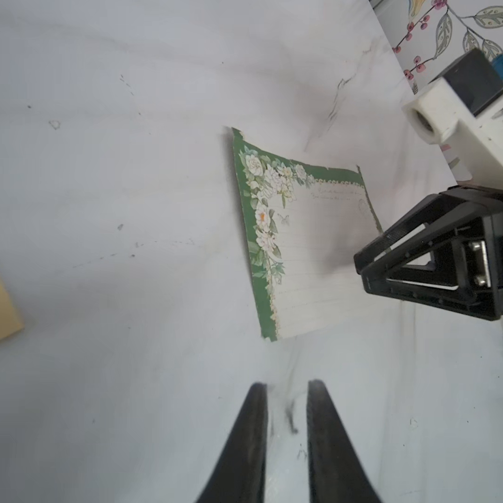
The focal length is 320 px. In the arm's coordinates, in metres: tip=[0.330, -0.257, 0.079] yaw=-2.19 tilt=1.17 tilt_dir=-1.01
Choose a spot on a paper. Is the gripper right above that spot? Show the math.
Paper: at (311, 221)
Spot straight below the gripper: (187, 410)
Error right in the picture ≈ 0.079 m
Error up in the picture ≈ 0.122 m
Picture right, in the arm's axes = (cos(yaw), sin(yaw)) = (cos(-2.19), sin(-2.19)) = (-0.580, -0.814)
Picture up, in the arm's axes = (-sin(yaw), cos(yaw)) = (0.814, -0.580)
Move = error right × picture right + error up × picture up = 0.079 × (-0.580, -0.814) + 0.122 × (0.814, -0.580) = (0.053, -0.135) m
New position = tip + move = (0.330, -0.257) + (0.053, -0.135) = (0.383, -0.392) m
Distance to move = √(0.053² + (-0.135)²) = 0.145 m
Lined up (within 0.02 m)? 0.145 ≥ 0.02, so no
